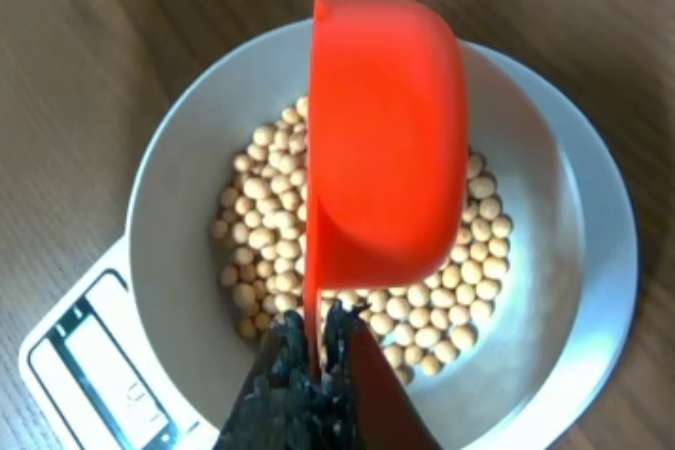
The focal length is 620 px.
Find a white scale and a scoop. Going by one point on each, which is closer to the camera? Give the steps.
White scale: at (137, 437), depth: about 22.7 cm
Scoop: at (388, 82), depth: about 10.3 cm
Depths: 10.3 < 22.7
Closer: scoop
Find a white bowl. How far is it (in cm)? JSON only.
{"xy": [254, 82], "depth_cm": 18.7}
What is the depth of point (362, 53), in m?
0.104
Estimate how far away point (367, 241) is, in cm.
9.9
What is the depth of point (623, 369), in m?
0.211
